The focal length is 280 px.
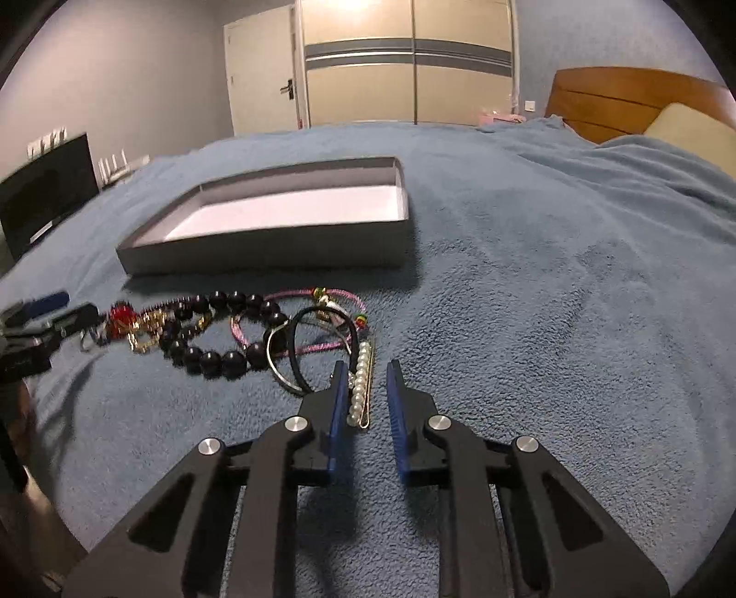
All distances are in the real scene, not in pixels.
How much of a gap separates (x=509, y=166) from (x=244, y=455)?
0.586 metres

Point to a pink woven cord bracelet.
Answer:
(299, 322)

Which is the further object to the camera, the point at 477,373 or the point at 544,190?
the point at 544,190

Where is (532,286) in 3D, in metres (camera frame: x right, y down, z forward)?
(0.125, -0.012, 0.183)

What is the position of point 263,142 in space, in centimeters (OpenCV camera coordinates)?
(-39.5, -62.9, 93.9)

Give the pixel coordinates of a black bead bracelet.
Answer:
(221, 331)

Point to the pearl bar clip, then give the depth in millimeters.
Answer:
[361,384], 127 millimeters

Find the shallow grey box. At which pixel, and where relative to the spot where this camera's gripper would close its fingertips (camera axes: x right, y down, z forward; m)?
(275,248), offset (-0.068, -0.077, 0.075)

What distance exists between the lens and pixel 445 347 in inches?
5.97

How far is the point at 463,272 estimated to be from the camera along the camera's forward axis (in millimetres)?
199

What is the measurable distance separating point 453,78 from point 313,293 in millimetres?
2483

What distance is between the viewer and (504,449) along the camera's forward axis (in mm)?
65

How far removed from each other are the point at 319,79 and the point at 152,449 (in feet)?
8.502

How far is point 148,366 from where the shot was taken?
145 mm

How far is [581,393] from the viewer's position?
0.380 ft

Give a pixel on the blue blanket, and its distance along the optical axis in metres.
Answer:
(552,299), 0.171 metres

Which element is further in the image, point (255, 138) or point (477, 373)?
point (255, 138)

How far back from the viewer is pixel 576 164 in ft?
1.431

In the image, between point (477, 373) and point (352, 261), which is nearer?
point (477, 373)

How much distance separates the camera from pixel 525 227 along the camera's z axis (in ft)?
0.793

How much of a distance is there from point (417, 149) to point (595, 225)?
438mm

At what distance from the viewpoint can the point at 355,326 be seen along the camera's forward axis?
0.166 m
